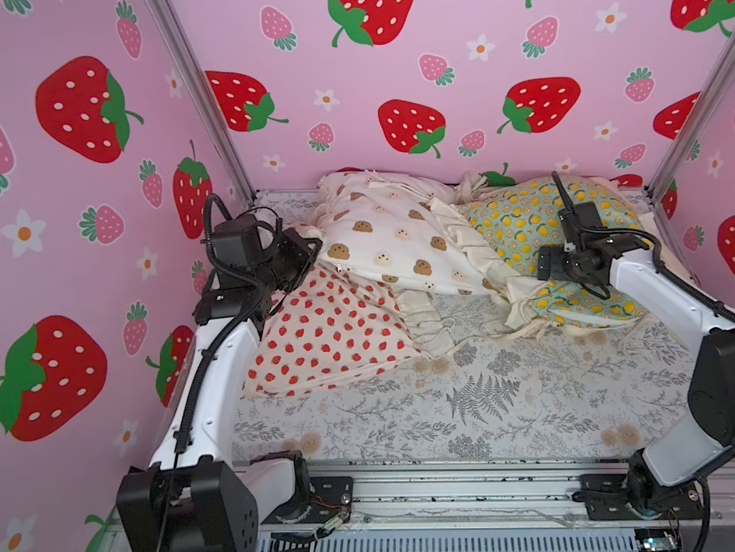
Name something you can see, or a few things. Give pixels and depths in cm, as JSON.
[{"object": "aluminium base rail frame", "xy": [541, 498], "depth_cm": 76.9}]
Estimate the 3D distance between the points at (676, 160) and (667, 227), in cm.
19.5
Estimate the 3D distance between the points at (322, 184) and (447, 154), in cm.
35.3
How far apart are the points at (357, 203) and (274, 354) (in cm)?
35.8
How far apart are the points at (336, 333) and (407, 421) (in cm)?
22.6
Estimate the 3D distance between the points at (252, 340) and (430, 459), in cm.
45.4
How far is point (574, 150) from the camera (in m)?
1.194
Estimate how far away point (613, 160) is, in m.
1.218
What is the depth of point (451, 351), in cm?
93.1
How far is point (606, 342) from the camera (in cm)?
95.3
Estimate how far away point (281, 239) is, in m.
0.705
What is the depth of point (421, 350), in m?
0.913
